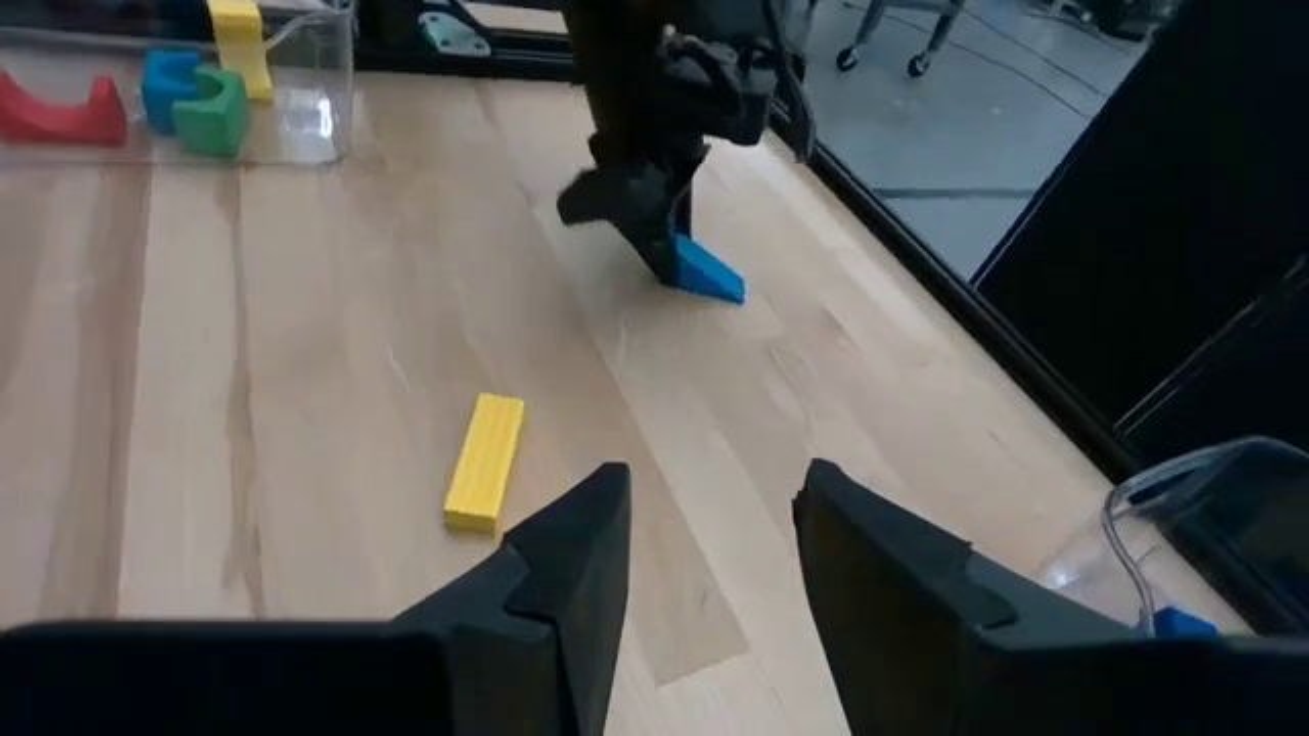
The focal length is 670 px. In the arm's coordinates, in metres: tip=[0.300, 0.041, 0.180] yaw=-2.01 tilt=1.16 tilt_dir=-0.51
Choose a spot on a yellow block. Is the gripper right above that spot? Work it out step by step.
Yellow block: pixel (475, 497)
Where the gripper would land: below the picture
Offset right in the picture ≈ -0.068 m
Offset up in the picture ≈ 0.109 m
Picture right, in the arm's axes = (cos(yaw), sin(yaw)) = (cos(-2.01), sin(-2.01)) = (-0.425, -0.905)
Picture up, in the arm's axes = (-sin(yaw), cos(yaw)) = (0.905, -0.425)
Move = offset right * picture right + offset up * picture up = -0.068 * (-0.425, -0.905) + 0.109 * (0.905, -0.425) = (0.128, 0.015) m
Target = tip + move = (0.300, 0.041) + (0.128, 0.015) = (0.428, 0.056) m
Length of the move = sqrt(0.128^2 + 0.015^2) = 0.129 m
Lined up (within 0.02 m)? 0.129 >= 0.02, so no
